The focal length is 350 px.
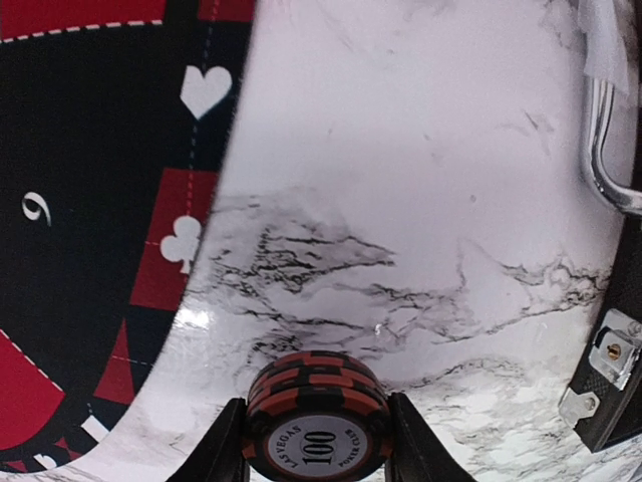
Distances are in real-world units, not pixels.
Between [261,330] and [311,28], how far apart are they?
0.294 ft

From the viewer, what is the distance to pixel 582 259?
0.106m

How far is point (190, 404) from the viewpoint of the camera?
0.109 m

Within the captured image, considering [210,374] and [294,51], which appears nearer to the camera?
[294,51]

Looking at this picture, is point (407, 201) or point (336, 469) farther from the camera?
point (407, 201)

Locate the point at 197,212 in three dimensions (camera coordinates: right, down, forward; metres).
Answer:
(-0.032, -0.007, 0.091)

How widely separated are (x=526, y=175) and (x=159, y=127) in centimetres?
11.2

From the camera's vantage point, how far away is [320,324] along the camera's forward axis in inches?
4.09

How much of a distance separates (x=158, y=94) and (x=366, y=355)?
0.101 meters

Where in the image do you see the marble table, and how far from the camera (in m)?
(421, 181), 0.095 m

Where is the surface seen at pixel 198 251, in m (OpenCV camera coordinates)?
(-0.033, 0.004, 0.096)

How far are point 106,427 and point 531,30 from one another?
21.4cm

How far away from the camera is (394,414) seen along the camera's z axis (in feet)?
0.254

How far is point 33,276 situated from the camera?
0.301ft

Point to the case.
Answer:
(617, 382)

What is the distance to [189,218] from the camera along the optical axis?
9.2 cm

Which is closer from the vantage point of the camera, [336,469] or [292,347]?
[336,469]

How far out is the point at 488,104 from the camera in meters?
0.091

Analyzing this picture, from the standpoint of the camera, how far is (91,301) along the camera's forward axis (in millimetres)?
95

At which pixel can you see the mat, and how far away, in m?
[90,131], 0.083 m
